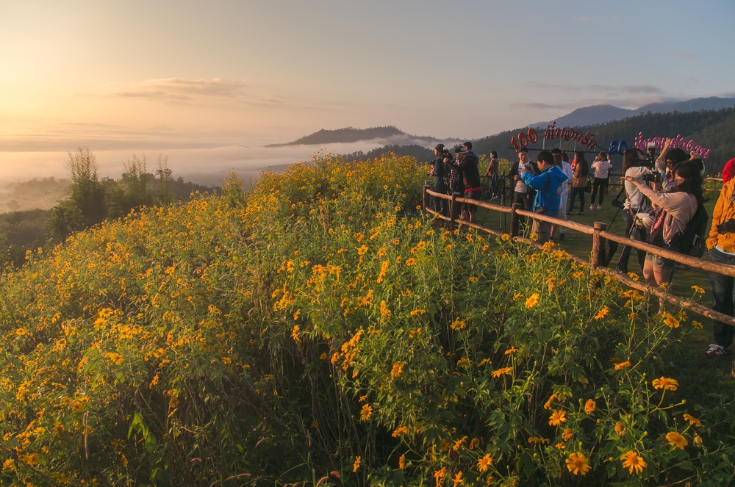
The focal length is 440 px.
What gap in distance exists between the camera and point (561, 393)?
8.20ft

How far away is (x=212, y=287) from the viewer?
4254 mm

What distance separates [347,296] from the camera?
3.41m

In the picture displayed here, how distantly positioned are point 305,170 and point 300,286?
1029 cm

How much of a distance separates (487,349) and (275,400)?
5.83ft

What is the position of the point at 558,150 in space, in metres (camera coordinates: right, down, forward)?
(4.19, -2.03, 9.52)

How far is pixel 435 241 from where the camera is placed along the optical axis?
3990mm

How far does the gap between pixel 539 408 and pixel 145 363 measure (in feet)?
10.3

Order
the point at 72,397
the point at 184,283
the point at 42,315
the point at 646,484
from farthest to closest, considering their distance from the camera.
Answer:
the point at 42,315
the point at 184,283
the point at 72,397
the point at 646,484

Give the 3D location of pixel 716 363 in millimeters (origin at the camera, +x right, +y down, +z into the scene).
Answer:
(3078, 1064, 3840)

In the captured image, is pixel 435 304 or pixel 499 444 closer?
pixel 499 444

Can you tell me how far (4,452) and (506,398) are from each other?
312 cm

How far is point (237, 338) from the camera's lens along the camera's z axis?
3.73 metres

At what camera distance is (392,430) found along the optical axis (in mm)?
3506

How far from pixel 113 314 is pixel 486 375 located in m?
3.72

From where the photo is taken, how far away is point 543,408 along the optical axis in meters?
2.97

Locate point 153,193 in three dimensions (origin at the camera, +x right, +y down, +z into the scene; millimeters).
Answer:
(-19114, -4459, 38812)

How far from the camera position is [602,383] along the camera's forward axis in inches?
120

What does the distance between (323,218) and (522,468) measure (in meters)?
4.27

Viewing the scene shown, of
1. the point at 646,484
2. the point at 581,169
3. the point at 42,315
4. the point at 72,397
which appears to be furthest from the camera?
the point at 581,169

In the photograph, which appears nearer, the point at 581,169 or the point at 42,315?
the point at 42,315

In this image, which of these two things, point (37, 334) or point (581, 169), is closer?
point (37, 334)

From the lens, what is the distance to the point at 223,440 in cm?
296
